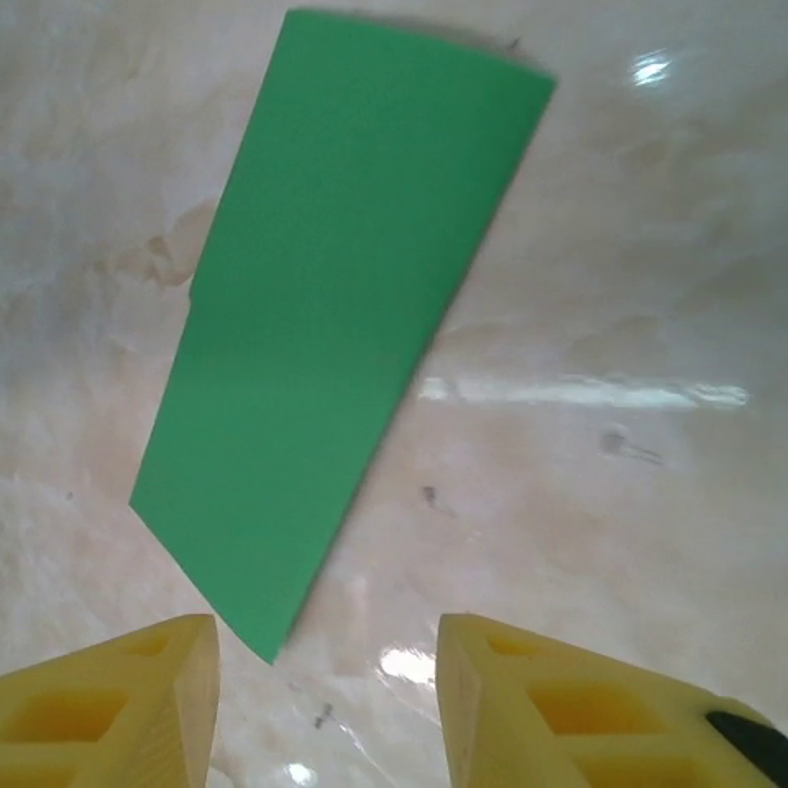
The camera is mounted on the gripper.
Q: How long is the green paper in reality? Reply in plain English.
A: The longest visible dimension of the green paper is 19.1 centimetres.
